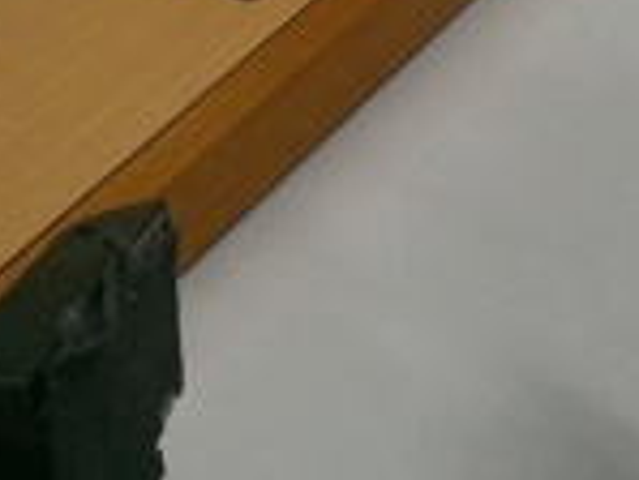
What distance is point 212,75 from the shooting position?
164mm

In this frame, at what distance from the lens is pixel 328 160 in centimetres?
17.6

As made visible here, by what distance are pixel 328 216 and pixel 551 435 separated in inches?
2.23

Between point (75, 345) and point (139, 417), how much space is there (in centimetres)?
1.3

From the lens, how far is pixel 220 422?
15.1cm

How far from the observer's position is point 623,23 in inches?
7.07

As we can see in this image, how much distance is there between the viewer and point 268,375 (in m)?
0.154

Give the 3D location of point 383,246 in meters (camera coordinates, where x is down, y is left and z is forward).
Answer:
(0.001, -0.011, 0.163)

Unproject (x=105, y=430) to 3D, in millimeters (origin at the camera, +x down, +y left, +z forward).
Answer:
(16, 17, 78)

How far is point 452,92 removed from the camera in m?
0.179

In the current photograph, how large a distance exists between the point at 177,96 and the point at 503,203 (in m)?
0.059

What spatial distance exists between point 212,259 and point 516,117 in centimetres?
6.2

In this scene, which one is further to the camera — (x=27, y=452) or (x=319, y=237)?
(x=319, y=237)

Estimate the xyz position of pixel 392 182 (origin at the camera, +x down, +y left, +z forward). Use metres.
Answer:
(-0.011, -0.014, 0.170)

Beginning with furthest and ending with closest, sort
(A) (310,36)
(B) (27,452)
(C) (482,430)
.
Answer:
1. (A) (310,36)
2. (C) (482,430)
3. (B) (27,452)

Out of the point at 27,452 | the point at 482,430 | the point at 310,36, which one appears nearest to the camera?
the point at 27,452

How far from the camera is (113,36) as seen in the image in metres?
0.175

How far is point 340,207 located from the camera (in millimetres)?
170

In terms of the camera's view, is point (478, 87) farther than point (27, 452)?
Yes

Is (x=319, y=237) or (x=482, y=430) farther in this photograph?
(x=319, y=237)

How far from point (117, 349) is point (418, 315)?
0.080 meters

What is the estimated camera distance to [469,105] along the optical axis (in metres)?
0.176

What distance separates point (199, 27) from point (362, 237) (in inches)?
1.93
